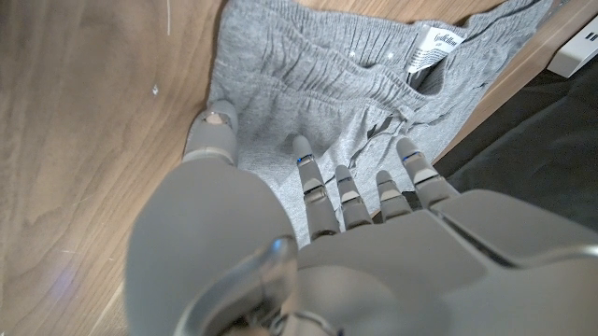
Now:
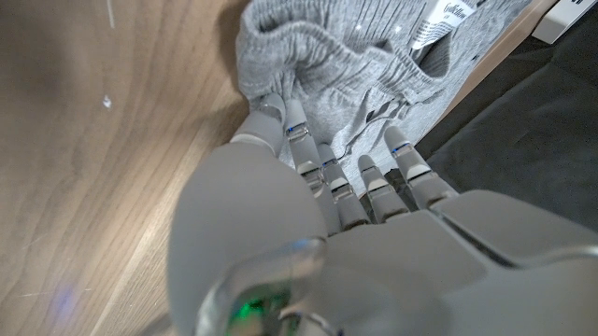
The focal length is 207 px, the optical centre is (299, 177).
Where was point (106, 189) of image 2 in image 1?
[142, 163]
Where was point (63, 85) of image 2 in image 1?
[128, 74]
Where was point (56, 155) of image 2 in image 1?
[113, 128]
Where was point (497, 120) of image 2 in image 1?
[513, 150]
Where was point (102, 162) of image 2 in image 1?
[143, 139]
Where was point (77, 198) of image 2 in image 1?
[119, 167]
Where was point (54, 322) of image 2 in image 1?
[79, 287]
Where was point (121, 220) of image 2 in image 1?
[149, 195]
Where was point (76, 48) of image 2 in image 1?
[142, 47]
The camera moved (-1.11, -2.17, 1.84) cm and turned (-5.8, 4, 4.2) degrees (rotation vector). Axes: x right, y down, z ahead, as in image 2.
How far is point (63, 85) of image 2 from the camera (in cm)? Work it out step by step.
Match in image 1: (128, 74)
Lens distortion: small, but non-square pixels can throw off triangulation
Depth: about 8.1 cm
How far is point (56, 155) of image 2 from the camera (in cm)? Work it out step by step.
Match in image 1: (113, 128)
Lens distortion: small
Corrected for the turn = (113, 128) rotated by (5.8, -4, -4.2) degrees = (75, 117)
Disparity in y = 117 - 155 = -38 px
Pixels from centre = 117 - 177 = -60 px
Depth = (focal length * move down - pixels from centre * move ahead) / disparity = (207 * (-2.17) - (-60) * 1.84) / (-38) = (-449.19 - (-110.4)) / (-38) = -338.79 / (-38) = 8.9 cm
